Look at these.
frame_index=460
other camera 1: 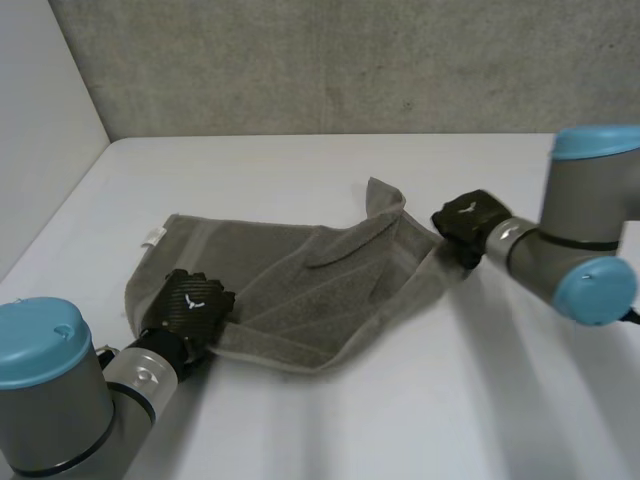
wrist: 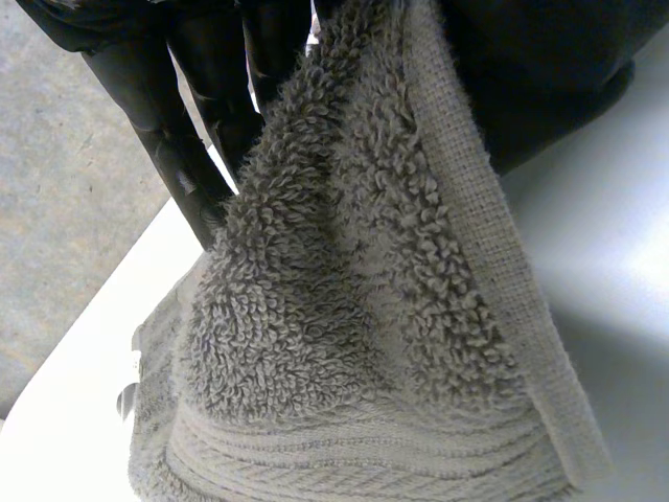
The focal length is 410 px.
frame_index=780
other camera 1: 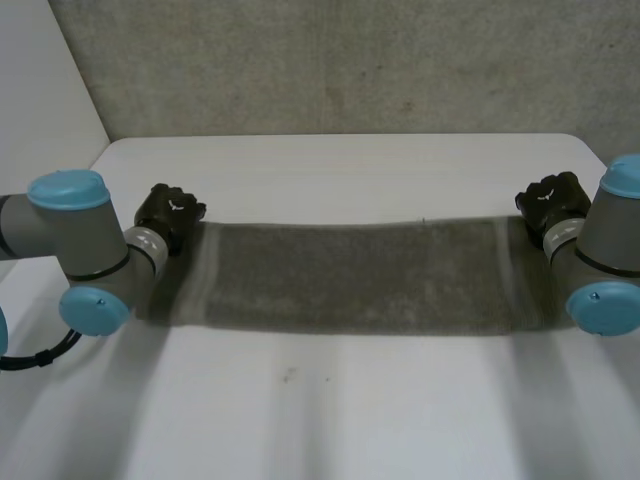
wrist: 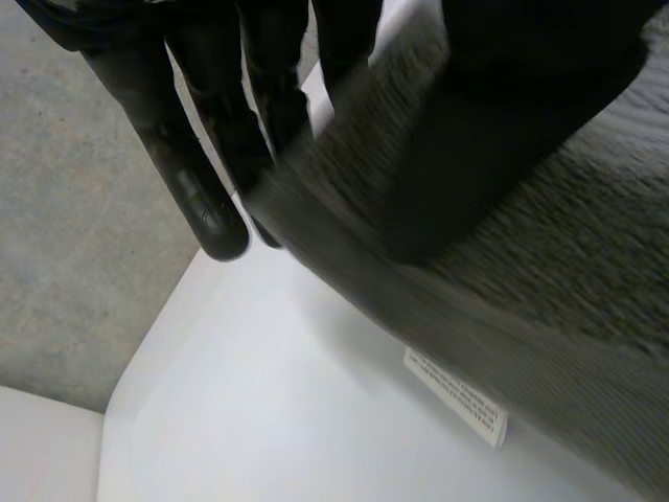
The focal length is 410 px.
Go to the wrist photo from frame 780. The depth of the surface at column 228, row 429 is 31.4 centimetres.
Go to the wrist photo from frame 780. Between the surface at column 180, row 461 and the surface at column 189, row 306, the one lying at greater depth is the surface at column 189, row 306.
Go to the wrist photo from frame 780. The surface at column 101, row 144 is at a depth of 47.2 centimetres.
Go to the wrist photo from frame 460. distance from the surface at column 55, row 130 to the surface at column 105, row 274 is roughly 22.5 centimetres
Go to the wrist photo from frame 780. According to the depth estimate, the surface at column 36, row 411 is 45.9 centimetres from the camera.
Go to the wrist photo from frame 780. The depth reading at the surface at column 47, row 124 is 44.6 centimetres.
